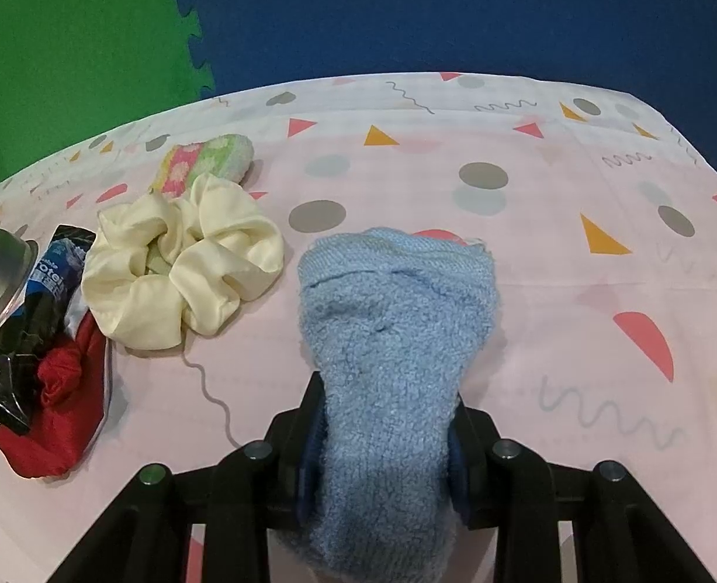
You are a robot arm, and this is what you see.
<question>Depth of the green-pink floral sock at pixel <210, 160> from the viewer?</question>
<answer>20.2 centimeters</answer>
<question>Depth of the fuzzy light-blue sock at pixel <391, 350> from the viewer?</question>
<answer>9.5 centimeters</answer>
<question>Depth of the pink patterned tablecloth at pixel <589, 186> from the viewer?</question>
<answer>19.1 centimeters</answer>
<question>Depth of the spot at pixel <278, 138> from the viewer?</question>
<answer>26.4 centimeters</answer>
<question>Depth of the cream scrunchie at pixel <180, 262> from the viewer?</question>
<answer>14.5 centimeters</answer>
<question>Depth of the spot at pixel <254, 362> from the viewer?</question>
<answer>14.0 centimeters</answer>
